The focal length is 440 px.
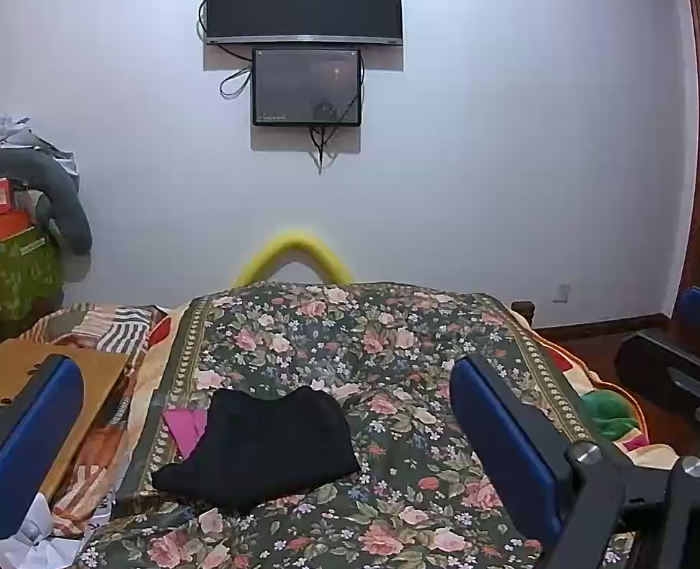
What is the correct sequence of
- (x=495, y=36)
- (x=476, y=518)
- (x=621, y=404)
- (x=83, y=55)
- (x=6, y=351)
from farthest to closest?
(x=495, y=36), (x=83, y=55), (x=6, y=351), (x=621, y=404), (x=476, y=518)

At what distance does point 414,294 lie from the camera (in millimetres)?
1080

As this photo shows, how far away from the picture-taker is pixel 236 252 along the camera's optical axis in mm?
1731

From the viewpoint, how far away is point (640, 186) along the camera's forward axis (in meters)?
1.916

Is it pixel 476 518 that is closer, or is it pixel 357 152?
pixel 476 518

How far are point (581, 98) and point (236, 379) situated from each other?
1884 millimetres

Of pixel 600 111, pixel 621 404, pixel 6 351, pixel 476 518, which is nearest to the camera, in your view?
pixel 476 518

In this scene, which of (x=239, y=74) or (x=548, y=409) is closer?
(x=548, y=409)

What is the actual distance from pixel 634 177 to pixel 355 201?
4.887 feet

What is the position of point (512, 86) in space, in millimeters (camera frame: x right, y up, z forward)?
(721, 801, 1656)

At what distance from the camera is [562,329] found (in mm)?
2099

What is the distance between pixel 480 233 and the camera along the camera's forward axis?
1.850 metres

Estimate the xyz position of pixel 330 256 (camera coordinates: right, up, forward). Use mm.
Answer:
(-76, 110, 1766)

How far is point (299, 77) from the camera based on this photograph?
1462 mm

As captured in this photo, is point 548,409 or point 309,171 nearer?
point 548,409

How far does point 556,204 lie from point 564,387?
138.6cm

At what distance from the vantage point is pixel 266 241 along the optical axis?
5.686 ft

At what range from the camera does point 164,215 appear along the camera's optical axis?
164.1 centimetres

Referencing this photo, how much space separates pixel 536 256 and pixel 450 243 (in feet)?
1.503

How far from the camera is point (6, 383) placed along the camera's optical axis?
670 mm

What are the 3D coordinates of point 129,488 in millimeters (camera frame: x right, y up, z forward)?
(-280, -287, 499)

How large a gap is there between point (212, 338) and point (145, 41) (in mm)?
1274

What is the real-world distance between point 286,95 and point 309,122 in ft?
0.423
